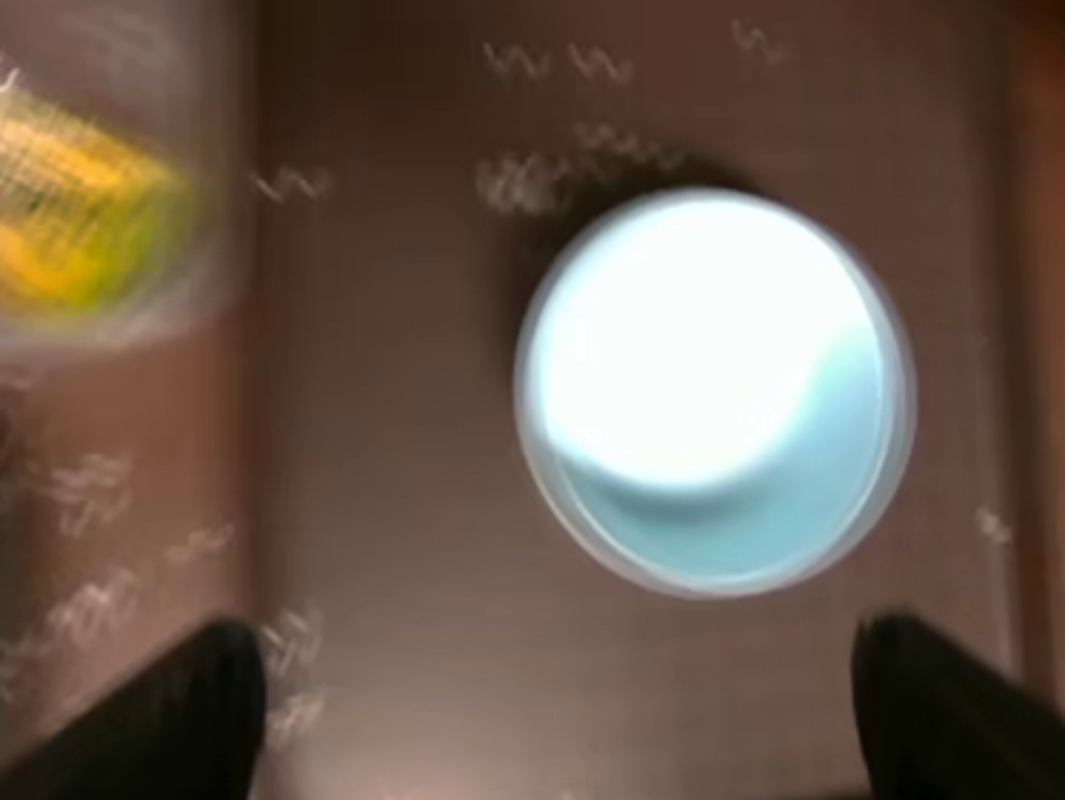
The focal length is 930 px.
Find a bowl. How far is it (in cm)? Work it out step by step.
Location: (715, 375)
Edges: (713, 190), (713, 595)
Size in the image = 595 - 190 = 405 px
Physical size ≈ 14.1 cm
Depth = focal length * physical size / size in the image = 930 * 14.1 / 405 = 32.4 cm
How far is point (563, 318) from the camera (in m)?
0.321
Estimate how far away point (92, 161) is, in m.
0.283
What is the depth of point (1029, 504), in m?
0.365
